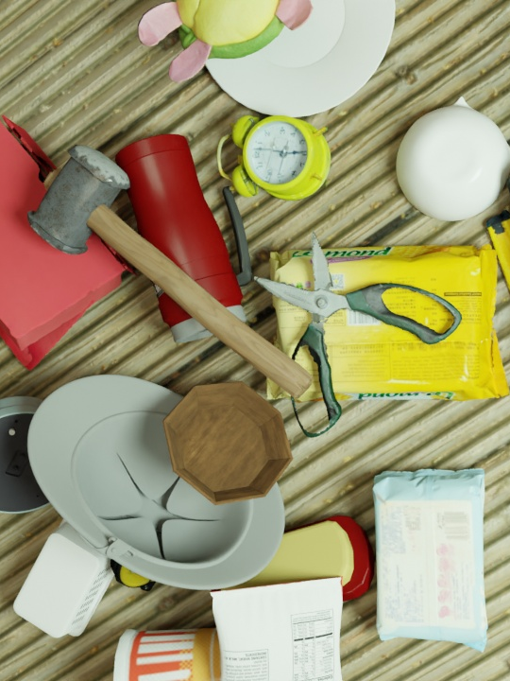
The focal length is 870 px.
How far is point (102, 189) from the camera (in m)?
0.80
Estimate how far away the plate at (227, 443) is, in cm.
86.6
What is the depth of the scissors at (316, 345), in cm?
83.4
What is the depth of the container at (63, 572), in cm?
94.6
